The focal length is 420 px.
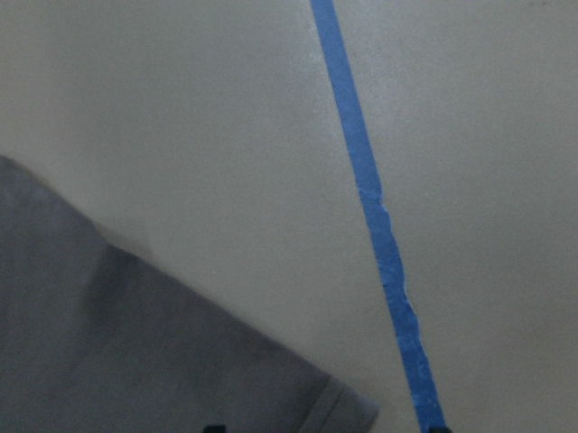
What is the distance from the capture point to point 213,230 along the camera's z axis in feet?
0.620

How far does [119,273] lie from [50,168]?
0.212 ft

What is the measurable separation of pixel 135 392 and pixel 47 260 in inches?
2.93

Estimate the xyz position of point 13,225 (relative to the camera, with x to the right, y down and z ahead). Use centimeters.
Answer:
(-13.3, 0.5, 20.0)

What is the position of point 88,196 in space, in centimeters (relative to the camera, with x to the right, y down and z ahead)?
(-9.6, -0.9, 19.9)

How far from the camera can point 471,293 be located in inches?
6.67

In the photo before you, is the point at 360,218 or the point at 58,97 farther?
the point at 58,97

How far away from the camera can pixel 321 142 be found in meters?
0.188

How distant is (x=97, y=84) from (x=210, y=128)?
0.210 feet

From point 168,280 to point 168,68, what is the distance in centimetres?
10.3

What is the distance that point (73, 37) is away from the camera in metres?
0.213

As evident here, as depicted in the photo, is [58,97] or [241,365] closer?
[241,365]

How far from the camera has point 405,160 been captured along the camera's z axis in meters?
0.181

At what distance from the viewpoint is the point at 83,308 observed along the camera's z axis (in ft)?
0.626

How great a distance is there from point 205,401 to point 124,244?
0.259ft

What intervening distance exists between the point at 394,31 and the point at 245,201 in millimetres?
103

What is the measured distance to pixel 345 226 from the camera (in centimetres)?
18.1

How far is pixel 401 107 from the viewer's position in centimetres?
18.5

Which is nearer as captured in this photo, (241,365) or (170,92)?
(241,365)

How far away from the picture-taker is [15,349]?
19.1 cm

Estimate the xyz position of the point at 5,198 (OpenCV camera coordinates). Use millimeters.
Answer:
(-139, -8, 203)
